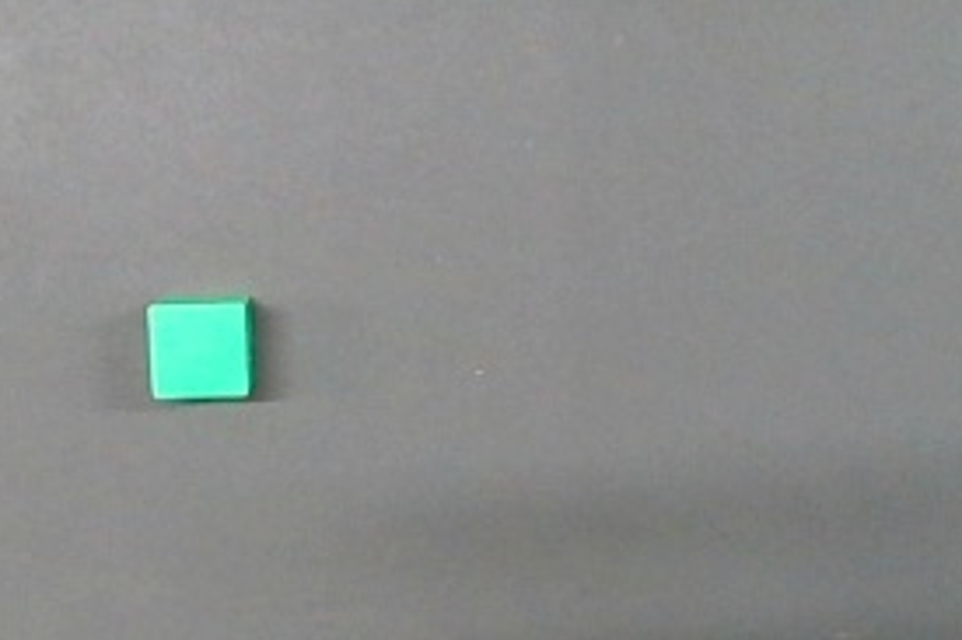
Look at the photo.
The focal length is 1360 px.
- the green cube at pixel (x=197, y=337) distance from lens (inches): 20
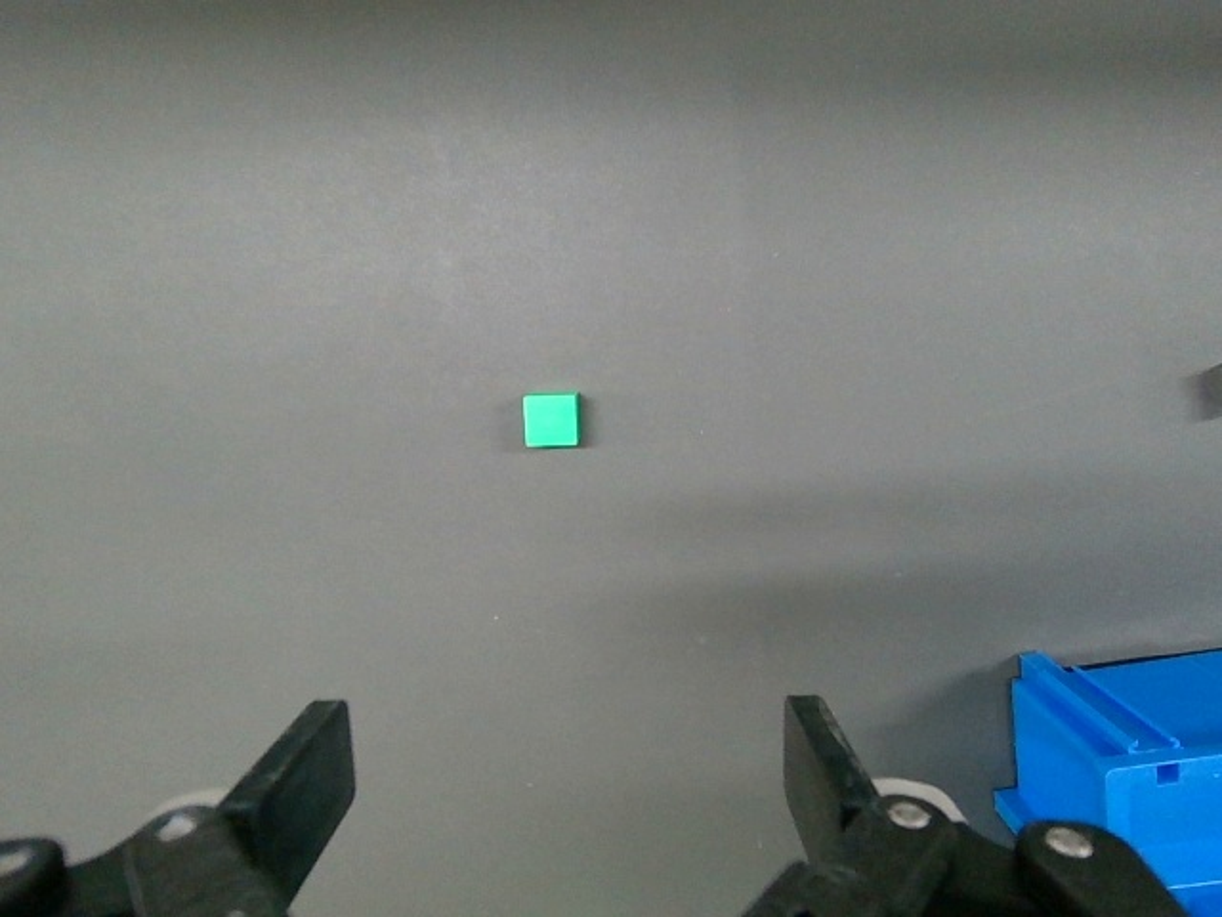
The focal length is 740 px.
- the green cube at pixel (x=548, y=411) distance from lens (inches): 20
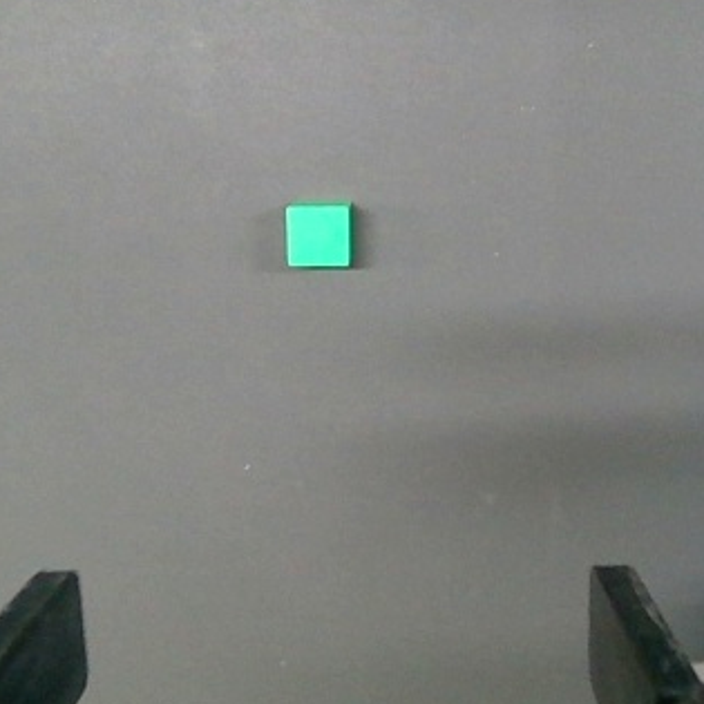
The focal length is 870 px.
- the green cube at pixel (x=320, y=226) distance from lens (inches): 20
